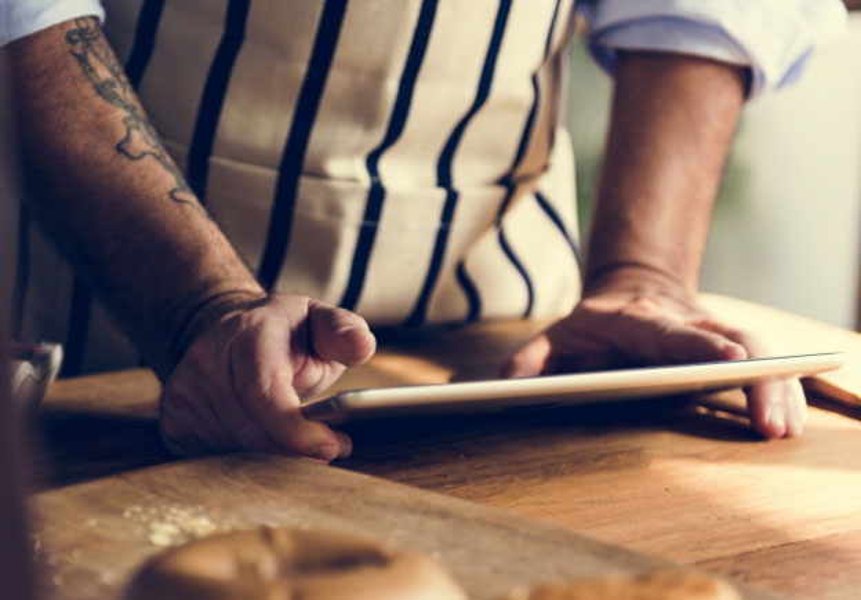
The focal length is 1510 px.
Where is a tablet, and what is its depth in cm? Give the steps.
Pixel: (563, 389)
Opposite edges: (302, 410), (845, 360)
Span in the image = sqrt((845 - 302)**2 + (410 - 360)**2) = 545 px
Actual span ~ 23.0 cm
Distance from the camera = focal length * actual span / span in the image = 1510 * 23.0 / 545 = 63.7 cm
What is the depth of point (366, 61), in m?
0.864
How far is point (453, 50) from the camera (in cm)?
88.2
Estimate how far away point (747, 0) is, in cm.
91.6
